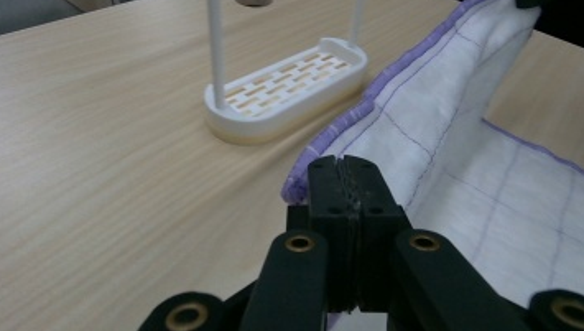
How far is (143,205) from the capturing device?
235 mm

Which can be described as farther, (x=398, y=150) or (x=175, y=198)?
(x=175, y=198)

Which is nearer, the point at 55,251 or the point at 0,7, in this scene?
the point at 55,251

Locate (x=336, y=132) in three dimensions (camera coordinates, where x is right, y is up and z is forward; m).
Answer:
(0.019, 0.014, 0.147)

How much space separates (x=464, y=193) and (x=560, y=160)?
0.108 metres

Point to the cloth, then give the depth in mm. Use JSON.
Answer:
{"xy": [463, 152], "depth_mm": 289}

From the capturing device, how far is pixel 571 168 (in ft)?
0.939

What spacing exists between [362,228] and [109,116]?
0.273m

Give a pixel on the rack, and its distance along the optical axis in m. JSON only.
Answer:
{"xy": [287, 93], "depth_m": 0.310}

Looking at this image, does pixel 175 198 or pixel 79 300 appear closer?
pixel 79 300

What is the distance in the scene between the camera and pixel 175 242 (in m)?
0.219

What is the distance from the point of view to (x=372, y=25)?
440mm

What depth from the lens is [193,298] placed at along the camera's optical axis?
0.204 feet

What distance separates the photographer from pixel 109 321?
18.6 cm

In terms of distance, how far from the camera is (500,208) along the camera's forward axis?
25.3 cm

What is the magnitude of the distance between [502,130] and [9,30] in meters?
1.907

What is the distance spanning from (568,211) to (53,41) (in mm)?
480

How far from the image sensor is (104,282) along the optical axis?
0.654ft

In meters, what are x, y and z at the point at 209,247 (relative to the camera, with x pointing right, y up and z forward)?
(-0.049, -0.049, 0.218)
